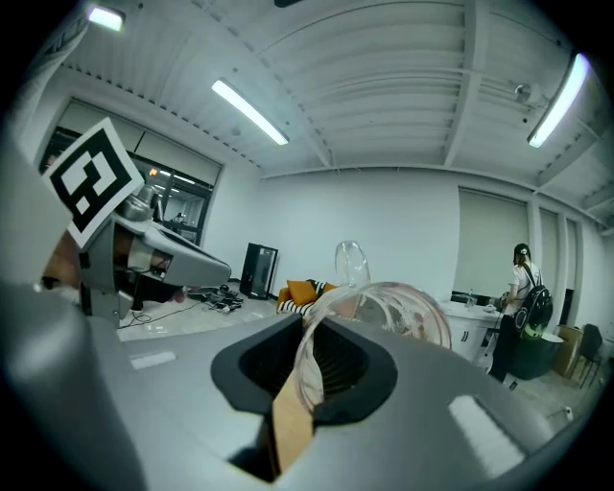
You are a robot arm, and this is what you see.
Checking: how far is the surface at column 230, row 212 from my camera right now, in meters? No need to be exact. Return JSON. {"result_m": 2.9}
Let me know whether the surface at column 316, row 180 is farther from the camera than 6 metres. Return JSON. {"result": false}
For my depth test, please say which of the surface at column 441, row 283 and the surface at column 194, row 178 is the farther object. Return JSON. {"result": "surface at column 194, row 178"}
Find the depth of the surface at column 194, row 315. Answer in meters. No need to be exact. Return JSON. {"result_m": 1.4}
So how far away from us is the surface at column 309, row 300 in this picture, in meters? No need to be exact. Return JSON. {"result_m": 1.9}
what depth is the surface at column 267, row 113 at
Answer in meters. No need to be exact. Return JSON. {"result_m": 1.5}
